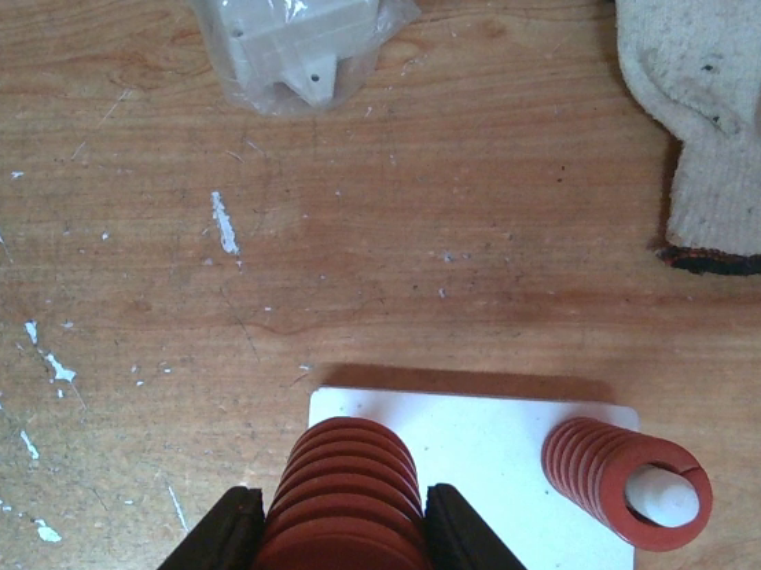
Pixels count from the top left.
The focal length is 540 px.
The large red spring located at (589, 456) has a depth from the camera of 15.6 centimeters.
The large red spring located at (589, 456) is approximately 2.8 centimeters in width.
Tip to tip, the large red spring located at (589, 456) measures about 5.4 centimeters.
